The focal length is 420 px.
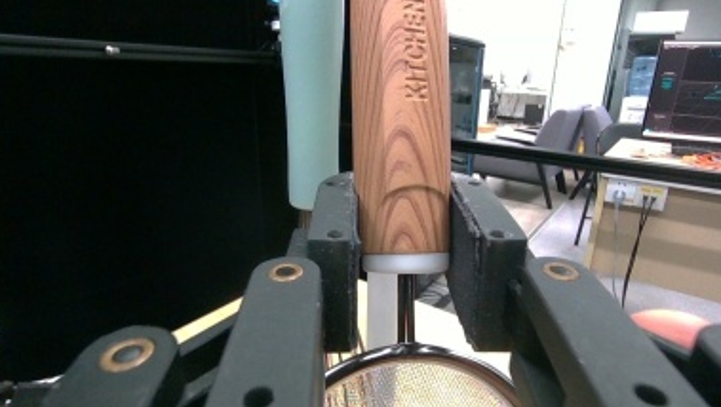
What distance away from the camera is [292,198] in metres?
0.180

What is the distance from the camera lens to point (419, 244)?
9.5 cm

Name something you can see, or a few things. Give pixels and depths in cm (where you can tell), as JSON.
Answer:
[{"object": "teal handle", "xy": [311, 82], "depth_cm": 16.2}, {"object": "wooden handle", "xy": [398, 111], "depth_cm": 9.4}, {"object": "mesh bowl", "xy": [421, 390]}]

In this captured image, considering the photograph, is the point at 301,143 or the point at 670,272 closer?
the point at 301,143

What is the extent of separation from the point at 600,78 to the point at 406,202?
4829mm

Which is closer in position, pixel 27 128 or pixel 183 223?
pixel 27 128

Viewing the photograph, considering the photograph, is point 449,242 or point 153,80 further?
point 153,80

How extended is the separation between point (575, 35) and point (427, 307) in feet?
14.639

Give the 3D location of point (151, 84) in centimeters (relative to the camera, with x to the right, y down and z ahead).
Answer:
(-55.2, -31.5, 110.3)

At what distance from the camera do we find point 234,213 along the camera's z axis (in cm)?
141.4

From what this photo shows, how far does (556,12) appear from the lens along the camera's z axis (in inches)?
163.39

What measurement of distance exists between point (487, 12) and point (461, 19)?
319mm

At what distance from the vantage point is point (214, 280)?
141.8cm

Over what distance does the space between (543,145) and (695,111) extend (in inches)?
69.16

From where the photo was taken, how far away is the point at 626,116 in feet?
11.540

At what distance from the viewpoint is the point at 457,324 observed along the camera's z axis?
0.591 m

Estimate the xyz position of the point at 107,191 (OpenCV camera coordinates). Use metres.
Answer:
(-0.657, -0.032, 1.093)

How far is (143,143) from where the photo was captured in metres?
1.131
